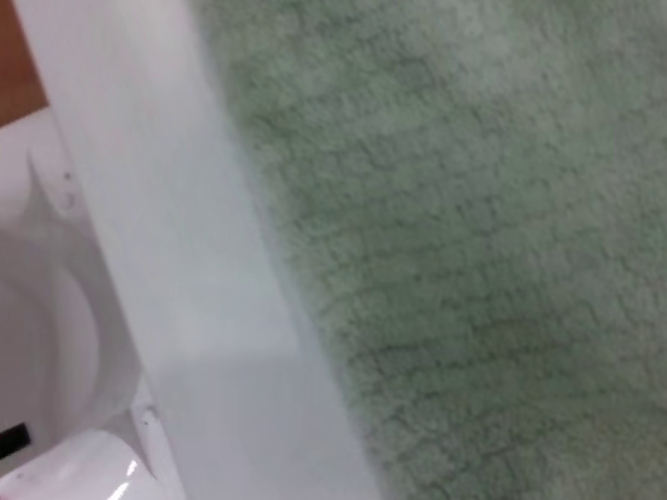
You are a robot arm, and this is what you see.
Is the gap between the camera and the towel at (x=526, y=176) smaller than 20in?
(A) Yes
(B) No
(A) Yes
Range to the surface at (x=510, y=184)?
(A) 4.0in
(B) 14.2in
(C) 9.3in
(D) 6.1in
(C) 9.3in
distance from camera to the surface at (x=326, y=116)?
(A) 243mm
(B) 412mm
(A) 243mm
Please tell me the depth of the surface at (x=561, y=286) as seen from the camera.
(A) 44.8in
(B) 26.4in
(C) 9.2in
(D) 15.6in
(C) 9.2in
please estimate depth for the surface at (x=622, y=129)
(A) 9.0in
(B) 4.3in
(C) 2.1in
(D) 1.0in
(A) 9.0in
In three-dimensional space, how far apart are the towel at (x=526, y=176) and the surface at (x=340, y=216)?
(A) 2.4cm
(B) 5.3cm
(B) 5.3cm
